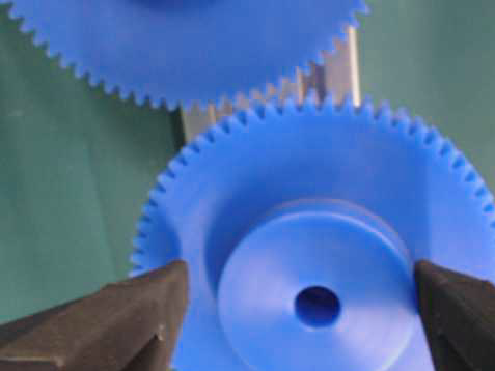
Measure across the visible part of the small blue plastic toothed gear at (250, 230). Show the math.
True size ≈ 6.9 cm
Endpoints: (158, 178), (420, 325)
Size in pixels = √((420 - 158)² + (325 - 178)²) = 300 px
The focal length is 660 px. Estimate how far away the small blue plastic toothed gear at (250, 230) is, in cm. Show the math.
Distance from the camera = focal length × true size / size in pixels = 660 × 6.9 / 300 = 15.2 cm
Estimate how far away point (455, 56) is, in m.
0.247
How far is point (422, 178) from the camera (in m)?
0.149
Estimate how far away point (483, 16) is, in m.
0.241
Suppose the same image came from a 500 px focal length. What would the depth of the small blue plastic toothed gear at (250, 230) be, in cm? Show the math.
Distance from the camera = focal length × true size / size in pixels = 500 × 6.9 / 300 = 11.5 cm
